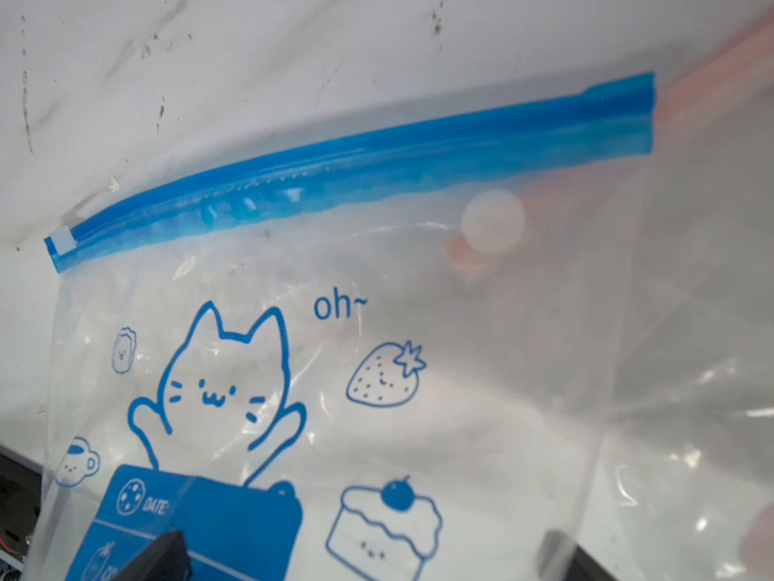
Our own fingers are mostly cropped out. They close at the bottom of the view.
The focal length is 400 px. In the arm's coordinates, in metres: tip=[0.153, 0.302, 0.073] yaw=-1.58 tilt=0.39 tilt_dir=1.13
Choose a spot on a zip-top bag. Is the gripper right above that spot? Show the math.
Zip-top bag: pixel (358, 393)
Where the gripper would land: (407, 454)
Offset right in the image: about -0.018 m
Offset up in the image: about 0.018 m
Image right, in the arm's axes = (cos(yaw), sin(yaw)) = (cos(-1.58), sin(-1.58)) = (-0.009, -1.000)
Image up, in the arm's axes = (-sin(yaw), cos(yaw)) = (1.000, -0.009)
Move = offset right * image right + offset up * image up = -0.018 * (-0.009, -1.000) + 0.018 * (1.000, -0.009) = (0.018, 0.018) m
Goal = tip + move = (0.153, 0.302) + (0.018, 0.018) = (0.171, 0.320) m
Distance to move = sqrt(0.018^2 + 0.018^2) = 0.025 m
Lined up (within 0.02 m)? 0.025 >= 0.02, so no
